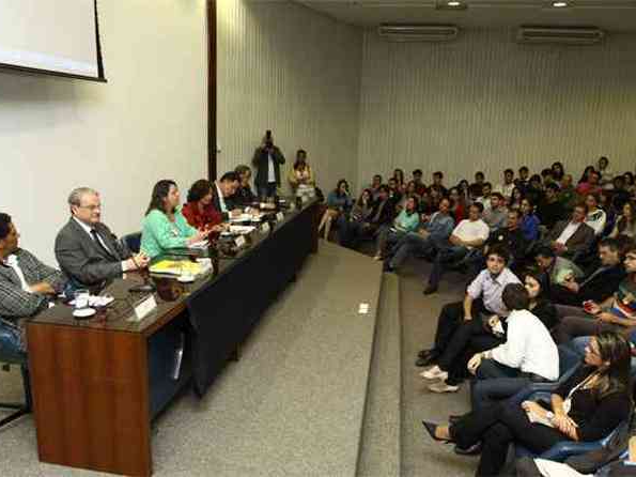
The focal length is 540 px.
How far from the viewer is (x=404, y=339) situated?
453 cm

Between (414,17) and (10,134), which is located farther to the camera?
(414,17)

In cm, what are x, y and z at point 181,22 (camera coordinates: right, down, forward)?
(-143, -225, 565)

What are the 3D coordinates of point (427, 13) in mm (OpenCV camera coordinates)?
(1644, -3390, 8083)

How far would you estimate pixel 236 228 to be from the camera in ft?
13.6

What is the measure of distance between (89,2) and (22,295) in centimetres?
265

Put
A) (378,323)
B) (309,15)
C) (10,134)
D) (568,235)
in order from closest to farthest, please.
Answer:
(10,134) < (378,323) < (568,235) < (309,15)

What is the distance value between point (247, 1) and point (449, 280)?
427 cm

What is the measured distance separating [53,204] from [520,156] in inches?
316

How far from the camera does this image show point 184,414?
275cm

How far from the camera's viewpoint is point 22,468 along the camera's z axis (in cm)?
230

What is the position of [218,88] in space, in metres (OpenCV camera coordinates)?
(-1.19, -1.80, 6.47)

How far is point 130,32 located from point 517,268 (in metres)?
4.46

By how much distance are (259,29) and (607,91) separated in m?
6.21

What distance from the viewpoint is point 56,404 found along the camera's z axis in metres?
2.28

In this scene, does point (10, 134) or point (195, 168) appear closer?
point (10, 134)

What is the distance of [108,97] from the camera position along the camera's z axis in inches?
183

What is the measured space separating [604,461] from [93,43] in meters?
4.30

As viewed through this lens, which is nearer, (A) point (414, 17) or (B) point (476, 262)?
(B) point (476, 262)

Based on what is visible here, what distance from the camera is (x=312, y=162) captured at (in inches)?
345

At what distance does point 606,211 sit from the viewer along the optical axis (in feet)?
20.5

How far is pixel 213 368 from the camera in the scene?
9.34ft

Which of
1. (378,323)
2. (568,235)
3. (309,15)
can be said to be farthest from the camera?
(309,15)
